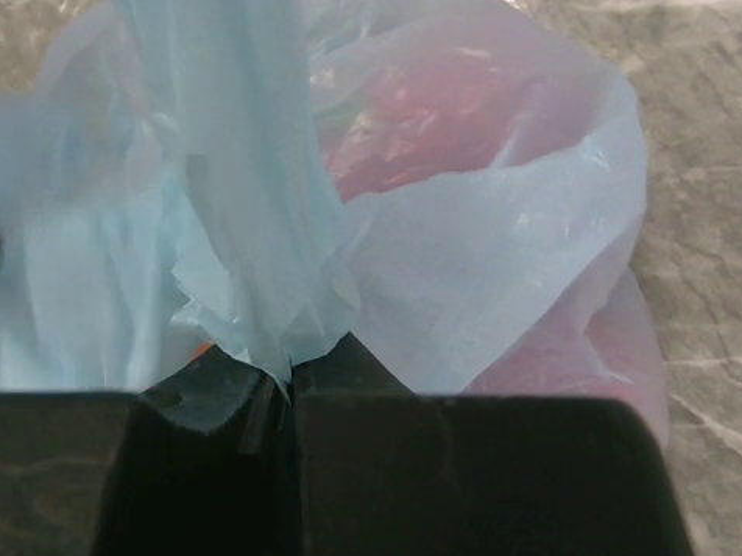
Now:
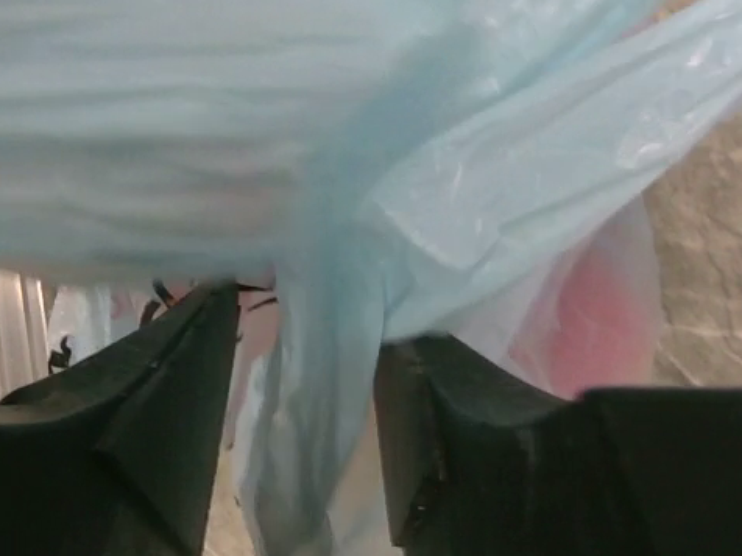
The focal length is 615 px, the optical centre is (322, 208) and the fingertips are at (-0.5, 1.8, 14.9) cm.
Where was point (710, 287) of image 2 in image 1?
[695, 314]
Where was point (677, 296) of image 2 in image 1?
[666, 330]
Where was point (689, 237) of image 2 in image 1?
[663, 267]
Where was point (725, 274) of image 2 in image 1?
[708, 299]
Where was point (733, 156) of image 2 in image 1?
[687, 177]
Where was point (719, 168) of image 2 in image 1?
[677, 191]
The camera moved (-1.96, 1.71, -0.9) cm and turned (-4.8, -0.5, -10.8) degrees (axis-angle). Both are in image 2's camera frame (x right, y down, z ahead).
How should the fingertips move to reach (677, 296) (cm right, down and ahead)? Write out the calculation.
In image 1: (666, 330)
Lens distortion: small
Corrected for the turn = (666, 330) rotated by (4.8, 0.5, 10.8) degrees = (643, 340)
Disparity in y = 340 - 296 = 44 px
Pixels from centre = 340 - 208 = 132 px
Depth = (focal length * move down - pixels from centre * move ahead) / disparity = (615 * 1.71 - 132 * (-0.9)) / 44 = (1051.65 - (-118.8)) / 44 = 1170.45 / 44 = 26.6 cm
Right of the camera ~ 15.5 cm
Down from the camera ~ 3.9 cm
From the fingertips = (right, down, depth) - fingertips = (15.5, 3.9, 26.6) - (-0.5, 1.8, 14.9) = (16.0, 2.1, 11.7) cm
Would the fingertips close on that exact spot? no
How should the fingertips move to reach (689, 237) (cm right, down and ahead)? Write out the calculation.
In image 1: (663, 267)
Lens distortion: small
Corrected for the turn = (663, 267) rotated by (4.8, 0.5, 10.8) degrees = (655, 279)
Disparity in y = 279 - 237 = 42 px
Pixels from centre = 279 - 208 = 71 px
Depth = (focal length * move down - pixels from centre * move ahead) / disparity = (615 * 1.71 - 71 * (-0.9)) / 42 = (1051.65 - (-63.9)) / 42 = 1115.55 / 42 = 26.6 cm
Right of the camera ~ 16.1 cm
Down from the camera ~ 1.3 cm
From the fingertips = (right, down, depth) - fingertips = (16.1, 1.3, 26.6) - (-0.5, 1.8, 14.9) = (16.6, -0.5, 11.7) cm
Would the fingertips close on that exact spot? no
